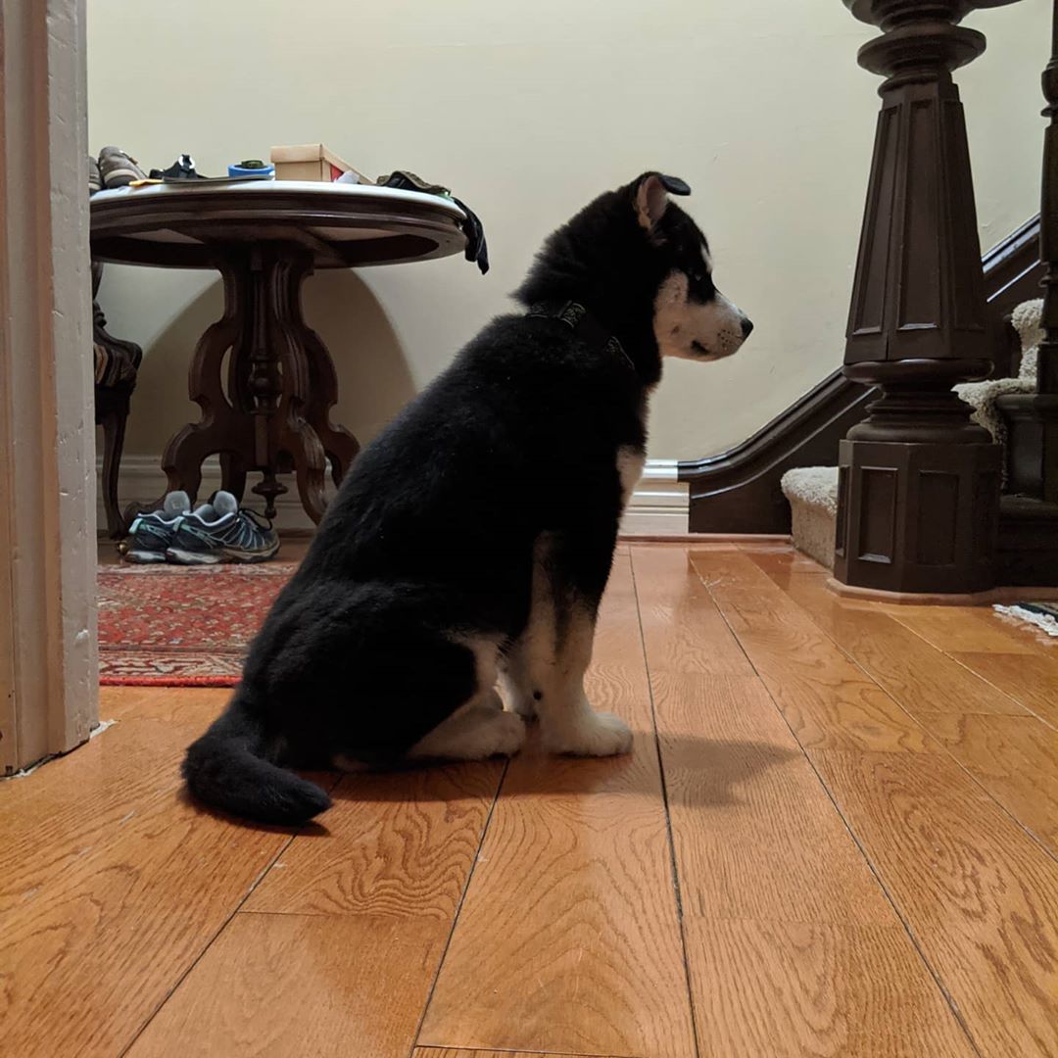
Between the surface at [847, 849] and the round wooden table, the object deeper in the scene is the round wooden table.
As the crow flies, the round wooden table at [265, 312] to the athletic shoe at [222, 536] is 55 cm.
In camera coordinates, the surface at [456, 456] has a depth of 222 cm.
